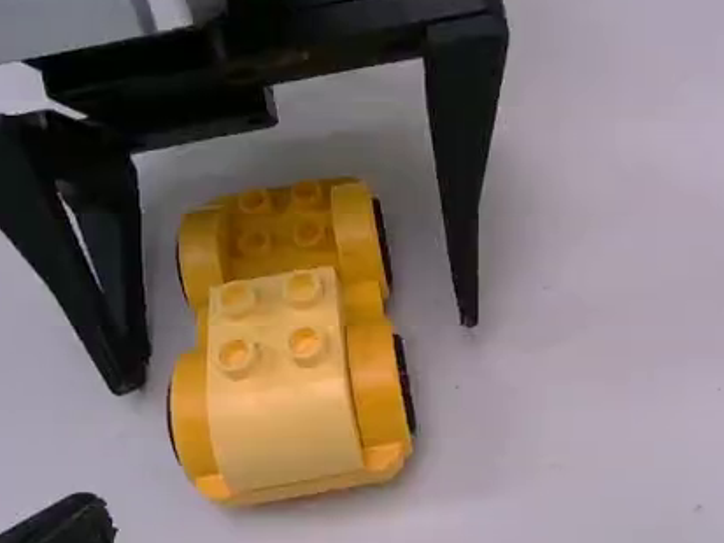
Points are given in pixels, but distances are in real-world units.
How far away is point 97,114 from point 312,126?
0.080 meters

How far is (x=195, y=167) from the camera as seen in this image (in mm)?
258

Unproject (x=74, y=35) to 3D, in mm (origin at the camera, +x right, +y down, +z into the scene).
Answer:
(-48, -40, 122)

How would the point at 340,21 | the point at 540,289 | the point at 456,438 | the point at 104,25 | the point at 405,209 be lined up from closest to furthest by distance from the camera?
1. the point at 104,25
2. the point at 340,21
3. the point at 456,438
4. the point at 540,289
5. the point at 405,209

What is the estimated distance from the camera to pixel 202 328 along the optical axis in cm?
18.5

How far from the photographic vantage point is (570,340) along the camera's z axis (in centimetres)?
19.7

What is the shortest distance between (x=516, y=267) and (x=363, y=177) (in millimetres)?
65

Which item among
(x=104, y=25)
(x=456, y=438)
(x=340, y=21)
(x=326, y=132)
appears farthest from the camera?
(x=326, y=132)

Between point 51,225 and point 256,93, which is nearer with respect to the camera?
point 51,225

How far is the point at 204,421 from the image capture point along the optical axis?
16.3 centimetres

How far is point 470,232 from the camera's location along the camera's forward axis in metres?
0.177

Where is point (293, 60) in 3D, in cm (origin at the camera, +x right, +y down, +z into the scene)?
(-1.6, -5.2, 17.2)

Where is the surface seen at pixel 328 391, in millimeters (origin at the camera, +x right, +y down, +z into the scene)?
(-7, 27, 157)

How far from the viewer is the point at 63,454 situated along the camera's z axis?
202mm

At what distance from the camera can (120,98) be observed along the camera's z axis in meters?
0.200

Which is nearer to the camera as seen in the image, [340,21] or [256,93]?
[340,21]

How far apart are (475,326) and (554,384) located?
29mm

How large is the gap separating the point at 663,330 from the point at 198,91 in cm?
15.2

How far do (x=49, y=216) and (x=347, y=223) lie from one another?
0.246ft

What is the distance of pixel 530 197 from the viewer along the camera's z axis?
228 millimetres

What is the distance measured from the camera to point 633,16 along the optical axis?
273mm

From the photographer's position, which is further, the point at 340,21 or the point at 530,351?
the point at 530,351

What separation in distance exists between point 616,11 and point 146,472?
0.805ft
